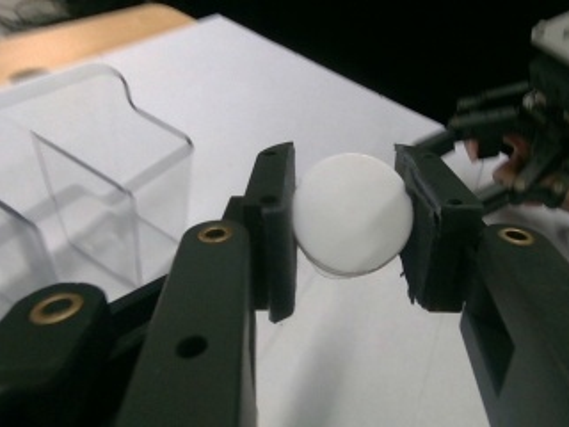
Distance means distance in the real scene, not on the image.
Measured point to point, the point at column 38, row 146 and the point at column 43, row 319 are 223 millimeters apart.
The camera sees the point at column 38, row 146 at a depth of 245 millimeters.
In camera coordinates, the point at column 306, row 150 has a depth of 377 millimeters.
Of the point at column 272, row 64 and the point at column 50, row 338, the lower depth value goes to the point at column 50, row 338.
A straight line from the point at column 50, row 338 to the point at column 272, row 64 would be 490 millimeters long.
